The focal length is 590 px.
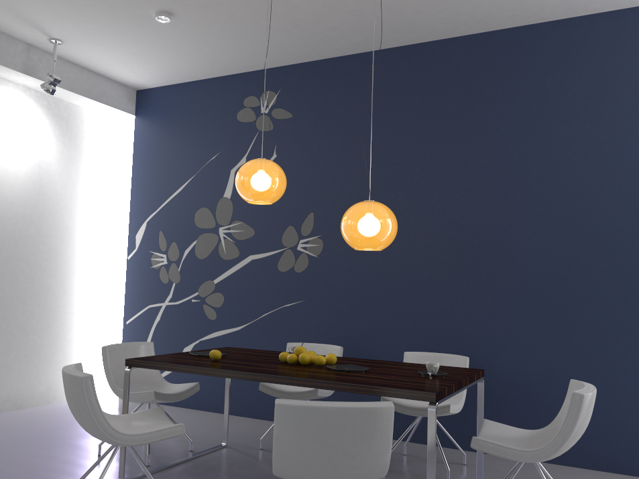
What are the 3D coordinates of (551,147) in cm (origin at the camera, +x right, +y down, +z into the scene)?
(185, -73, 475)

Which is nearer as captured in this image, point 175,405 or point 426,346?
point 426,346

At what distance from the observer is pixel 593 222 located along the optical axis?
4.56 m

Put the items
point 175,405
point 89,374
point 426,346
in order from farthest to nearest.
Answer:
point 175,405
point 426,346
point 89,374

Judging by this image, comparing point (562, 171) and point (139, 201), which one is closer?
point (562, 171)

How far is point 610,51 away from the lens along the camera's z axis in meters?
4.62

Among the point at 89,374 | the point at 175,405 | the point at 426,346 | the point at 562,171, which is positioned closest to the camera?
the point at 89,374

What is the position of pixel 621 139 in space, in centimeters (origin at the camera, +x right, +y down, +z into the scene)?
(229, -76, 452)

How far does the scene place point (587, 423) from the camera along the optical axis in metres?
3.06

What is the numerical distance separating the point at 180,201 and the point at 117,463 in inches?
118

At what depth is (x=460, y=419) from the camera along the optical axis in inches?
192

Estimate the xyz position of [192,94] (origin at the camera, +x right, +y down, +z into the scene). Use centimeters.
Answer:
(-138, -159, 648)

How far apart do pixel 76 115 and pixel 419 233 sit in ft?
13.0

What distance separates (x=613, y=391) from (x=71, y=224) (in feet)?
17.7

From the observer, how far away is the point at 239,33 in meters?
5.24

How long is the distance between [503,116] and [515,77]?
1.08ft

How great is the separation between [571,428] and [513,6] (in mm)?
3215

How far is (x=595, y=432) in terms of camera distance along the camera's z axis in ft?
14.5

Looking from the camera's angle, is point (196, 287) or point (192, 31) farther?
point (196, 287)

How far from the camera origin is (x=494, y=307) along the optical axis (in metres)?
4.83

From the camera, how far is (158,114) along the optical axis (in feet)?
21.9

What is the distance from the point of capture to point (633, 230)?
4428 mm

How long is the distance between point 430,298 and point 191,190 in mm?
2848
